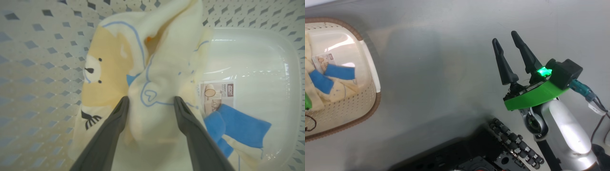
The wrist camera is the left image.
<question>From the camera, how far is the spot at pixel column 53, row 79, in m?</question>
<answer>approximately 0.100 meters</answer>
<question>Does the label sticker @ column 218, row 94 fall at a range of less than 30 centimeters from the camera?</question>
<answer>yes</answer>
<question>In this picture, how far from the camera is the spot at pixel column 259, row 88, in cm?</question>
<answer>approximately 13.5 centimeters</answer>
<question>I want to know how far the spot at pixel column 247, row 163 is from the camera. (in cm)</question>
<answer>approximately 13.7 centimeters</answer>
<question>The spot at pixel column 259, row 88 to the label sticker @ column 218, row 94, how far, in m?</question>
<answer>approximately 0.049 meters</answer>
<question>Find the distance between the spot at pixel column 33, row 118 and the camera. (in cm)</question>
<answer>approximately 8.9 centimeters</answer>
